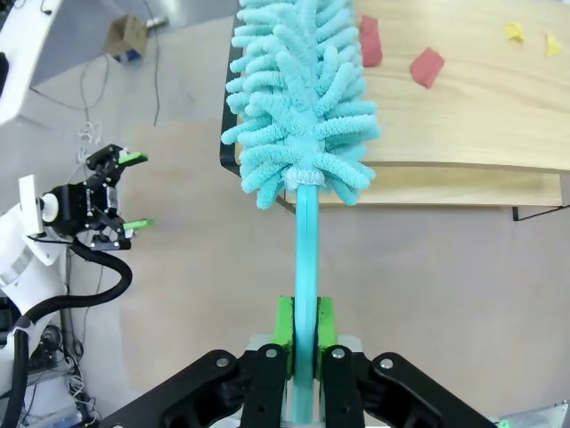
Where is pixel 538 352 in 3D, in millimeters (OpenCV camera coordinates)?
(492, 253, 445)

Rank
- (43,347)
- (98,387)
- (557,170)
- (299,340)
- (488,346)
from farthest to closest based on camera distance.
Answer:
(98,387) → (43,347) → (488,346) → (557,170) → (299,340)

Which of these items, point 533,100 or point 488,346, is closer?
point 533,100

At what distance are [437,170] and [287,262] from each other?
11.96 inches

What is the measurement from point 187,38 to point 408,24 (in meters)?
1.954

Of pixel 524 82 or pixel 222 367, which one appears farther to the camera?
pixel 524 82

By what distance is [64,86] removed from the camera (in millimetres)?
1962

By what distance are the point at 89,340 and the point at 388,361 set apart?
7.162 ft

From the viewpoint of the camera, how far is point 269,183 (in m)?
0.130

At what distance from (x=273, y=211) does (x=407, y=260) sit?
252 mm

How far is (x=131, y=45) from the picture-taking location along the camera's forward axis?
1690 millimetres

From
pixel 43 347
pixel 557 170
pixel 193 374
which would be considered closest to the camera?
pixel 193 374

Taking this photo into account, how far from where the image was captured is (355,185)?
0.126 m

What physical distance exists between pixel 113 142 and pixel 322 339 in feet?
6.763

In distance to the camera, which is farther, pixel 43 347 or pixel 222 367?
pixel 43 347

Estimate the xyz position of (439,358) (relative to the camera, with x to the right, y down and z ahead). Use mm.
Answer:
(278, 243, 493)

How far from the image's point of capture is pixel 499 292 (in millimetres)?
480

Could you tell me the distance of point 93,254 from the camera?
42.7 centimetres

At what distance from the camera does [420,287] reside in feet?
1.687

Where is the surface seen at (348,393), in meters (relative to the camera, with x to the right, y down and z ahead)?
(0.019, 0.050, 0.083)

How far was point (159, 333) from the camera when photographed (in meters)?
0.612

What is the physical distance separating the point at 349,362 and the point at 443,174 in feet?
1.135

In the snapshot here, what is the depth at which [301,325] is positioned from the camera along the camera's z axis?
12.3 centimetres
